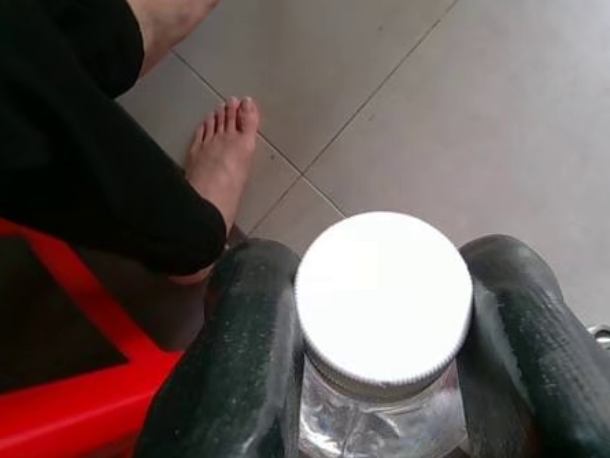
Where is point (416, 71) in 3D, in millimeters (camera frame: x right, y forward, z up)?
(130, 646, 184)

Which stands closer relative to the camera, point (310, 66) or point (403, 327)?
point (403, 327)

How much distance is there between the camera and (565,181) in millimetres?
590

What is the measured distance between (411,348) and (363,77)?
24.49 inches

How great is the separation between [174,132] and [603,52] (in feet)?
1.709

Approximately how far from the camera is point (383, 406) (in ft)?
0.287

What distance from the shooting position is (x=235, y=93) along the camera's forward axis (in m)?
0.713

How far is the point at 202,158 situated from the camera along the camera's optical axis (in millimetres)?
662

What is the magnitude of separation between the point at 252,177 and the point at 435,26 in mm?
283

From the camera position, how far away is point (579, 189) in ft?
1.923

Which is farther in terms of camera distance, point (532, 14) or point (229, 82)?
point (229, 82)

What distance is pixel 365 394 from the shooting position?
82 mm

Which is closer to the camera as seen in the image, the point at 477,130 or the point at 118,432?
the point at 118,432

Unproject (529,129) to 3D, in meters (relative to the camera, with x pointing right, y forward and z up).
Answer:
(0.250, 0.605, 0.111)

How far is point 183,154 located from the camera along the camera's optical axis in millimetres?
723

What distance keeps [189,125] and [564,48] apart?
18.07 inches

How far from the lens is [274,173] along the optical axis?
0.691 metres

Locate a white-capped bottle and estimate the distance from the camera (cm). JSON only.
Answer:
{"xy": [384, 303], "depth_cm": 8.1}
